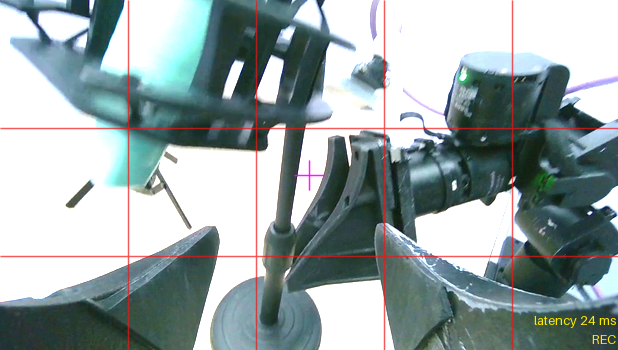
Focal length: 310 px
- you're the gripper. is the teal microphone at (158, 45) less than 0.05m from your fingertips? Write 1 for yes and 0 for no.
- 0
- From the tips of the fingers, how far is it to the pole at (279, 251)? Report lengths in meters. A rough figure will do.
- 0.10m.
